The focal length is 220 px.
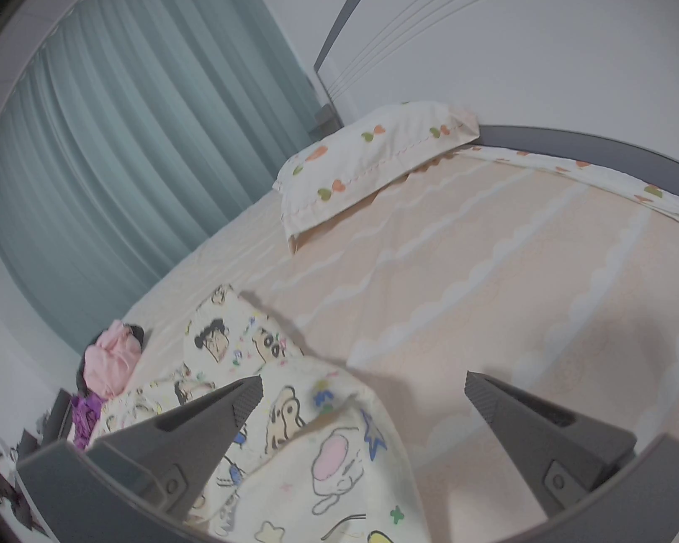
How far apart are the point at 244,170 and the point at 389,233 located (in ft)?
4.515

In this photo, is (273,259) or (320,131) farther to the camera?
(320,131)

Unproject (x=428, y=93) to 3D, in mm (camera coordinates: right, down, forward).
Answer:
(194, -406, 377)

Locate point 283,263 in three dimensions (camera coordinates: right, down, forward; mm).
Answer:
(-85, -12, 326)

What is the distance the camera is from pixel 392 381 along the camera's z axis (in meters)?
0.126

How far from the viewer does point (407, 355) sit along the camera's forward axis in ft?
0.439

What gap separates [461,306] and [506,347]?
0.043 meters

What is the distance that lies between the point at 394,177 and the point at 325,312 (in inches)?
10.28

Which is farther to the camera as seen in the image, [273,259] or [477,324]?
[273,259]

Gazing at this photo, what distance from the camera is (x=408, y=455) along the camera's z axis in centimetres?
8.9

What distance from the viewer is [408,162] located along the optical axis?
0.334 metres

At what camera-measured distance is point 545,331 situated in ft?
0.305

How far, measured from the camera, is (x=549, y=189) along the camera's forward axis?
6.36 inches

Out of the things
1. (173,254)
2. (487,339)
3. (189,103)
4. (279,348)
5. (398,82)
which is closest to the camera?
(487,339)

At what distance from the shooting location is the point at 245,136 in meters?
1.183

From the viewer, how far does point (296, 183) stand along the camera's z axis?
13.48 inches

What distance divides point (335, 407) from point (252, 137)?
154.2 cm

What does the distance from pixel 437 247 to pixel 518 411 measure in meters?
0.165

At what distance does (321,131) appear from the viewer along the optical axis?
115.0cm

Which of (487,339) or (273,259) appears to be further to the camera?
(273,259)

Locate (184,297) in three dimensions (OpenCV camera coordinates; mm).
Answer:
(-422, 69, 519)

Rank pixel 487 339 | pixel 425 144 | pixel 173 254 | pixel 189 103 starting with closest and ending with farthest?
pixel 487 339 → pixel 425 144 → pixel 189 103 → pixel 173 254

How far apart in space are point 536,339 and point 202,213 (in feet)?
5.406
